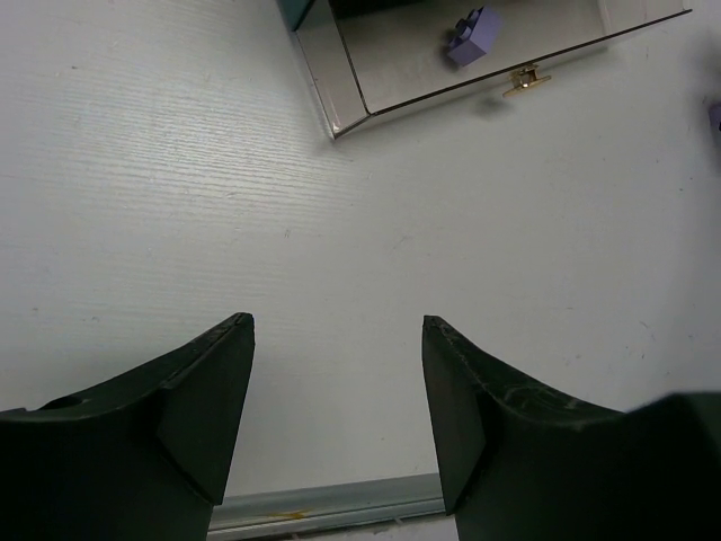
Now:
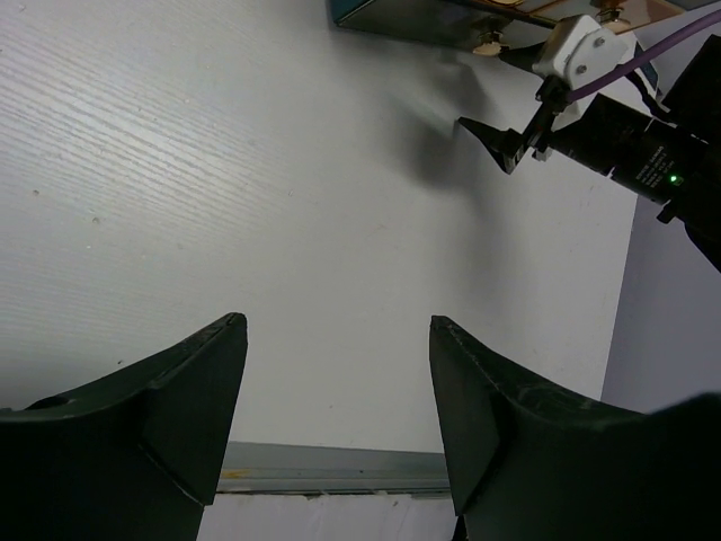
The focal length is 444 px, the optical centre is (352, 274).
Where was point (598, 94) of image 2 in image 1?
moved
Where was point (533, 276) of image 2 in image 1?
[628, 235]
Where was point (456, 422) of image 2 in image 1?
on the gripper
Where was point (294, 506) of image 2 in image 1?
[364, 539]
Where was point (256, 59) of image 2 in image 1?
[218, 105]
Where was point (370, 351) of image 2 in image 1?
[421, 371]
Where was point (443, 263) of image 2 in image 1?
[496, 253]
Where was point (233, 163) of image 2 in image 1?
[221, 222]
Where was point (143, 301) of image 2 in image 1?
hidden
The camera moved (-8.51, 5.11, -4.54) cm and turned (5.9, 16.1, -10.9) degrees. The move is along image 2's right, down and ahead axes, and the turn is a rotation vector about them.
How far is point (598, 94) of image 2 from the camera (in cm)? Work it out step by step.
Same point in image 1: it moved, so can't triangulate
Depth by eye ~ 35.0 cm
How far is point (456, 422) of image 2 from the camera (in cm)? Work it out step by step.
Same point in image 1: it moves with the camera, so can't triangulate
Depth by eye ~ 10.9 cm
